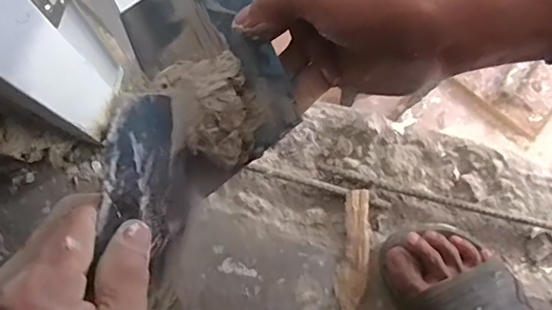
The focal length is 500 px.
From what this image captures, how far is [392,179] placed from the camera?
0.61 metres

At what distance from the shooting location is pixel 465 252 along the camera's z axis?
1.851ft

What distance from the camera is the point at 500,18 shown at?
0.813 ft

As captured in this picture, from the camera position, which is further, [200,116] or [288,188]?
[288,188]

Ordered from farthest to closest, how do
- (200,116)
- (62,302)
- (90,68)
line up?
1. (90,68)
2. (200,116)
3. (62,302)

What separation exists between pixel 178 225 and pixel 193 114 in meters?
0.07

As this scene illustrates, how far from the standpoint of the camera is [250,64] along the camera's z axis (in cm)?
29.8

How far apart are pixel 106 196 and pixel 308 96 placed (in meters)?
0.13

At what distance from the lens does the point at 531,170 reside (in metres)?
0.64

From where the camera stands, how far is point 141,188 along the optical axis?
0.25 meters

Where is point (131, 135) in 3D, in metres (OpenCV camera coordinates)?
(-0.070, -0.010, 0.238)

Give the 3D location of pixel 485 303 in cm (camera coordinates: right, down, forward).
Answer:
(21.0, 15.0, 52.6)

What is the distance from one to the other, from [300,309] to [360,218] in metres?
0.12

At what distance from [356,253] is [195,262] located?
18.5 cm

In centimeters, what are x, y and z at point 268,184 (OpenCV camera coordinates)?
(-1.0, 3.5, 60.9)

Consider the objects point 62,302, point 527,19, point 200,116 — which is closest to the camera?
point 62,302

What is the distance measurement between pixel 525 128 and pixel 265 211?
565mm

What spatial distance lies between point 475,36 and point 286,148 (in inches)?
14.96

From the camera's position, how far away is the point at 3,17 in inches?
11.90

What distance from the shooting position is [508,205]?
62.5 centimetres

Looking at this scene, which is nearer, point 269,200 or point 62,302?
point 62,302

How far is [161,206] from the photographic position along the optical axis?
271 mm
